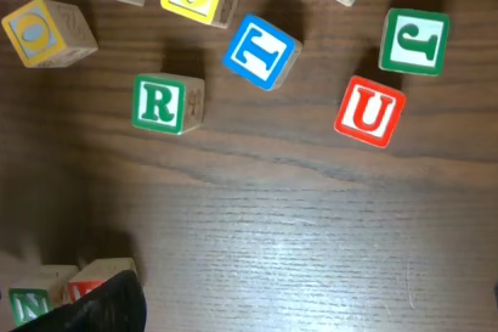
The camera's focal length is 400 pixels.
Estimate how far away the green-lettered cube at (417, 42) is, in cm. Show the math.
Physical span ≈ 3.2 cm
Edge pixels: (382, 37), (446, 46)
Span in pixels = √((446 - 382)² + (46 - 37)²) = 65 px
Depth = focal length × physical span / span in pixels = 400 × 3.2 / 65 = 19.7 cm
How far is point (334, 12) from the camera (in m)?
0.23
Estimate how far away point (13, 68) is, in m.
0.26
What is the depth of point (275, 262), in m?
0.27
